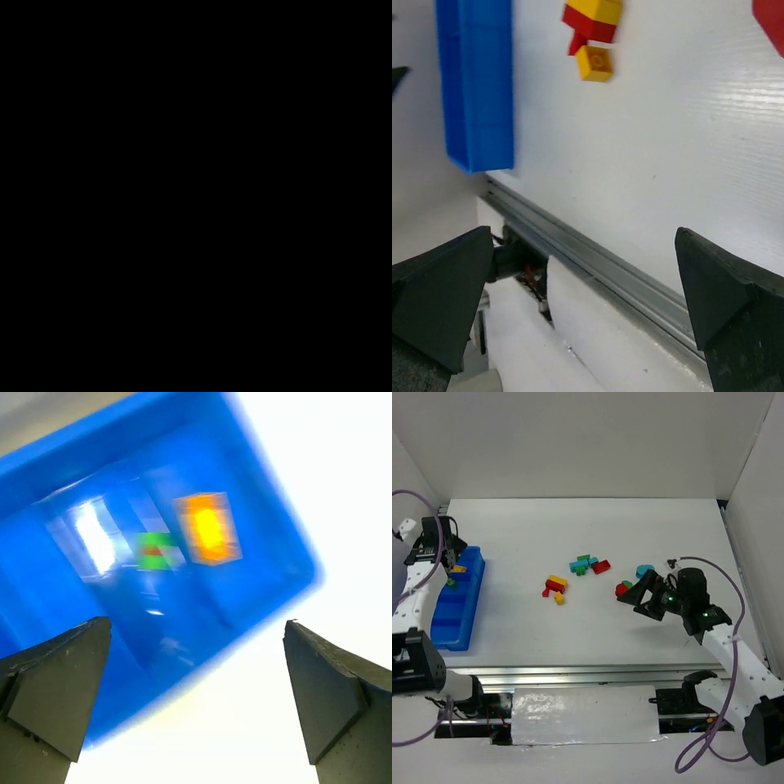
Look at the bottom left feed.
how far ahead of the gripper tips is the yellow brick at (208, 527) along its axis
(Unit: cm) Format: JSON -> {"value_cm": 15.9}
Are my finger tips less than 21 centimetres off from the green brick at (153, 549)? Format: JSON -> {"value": true}
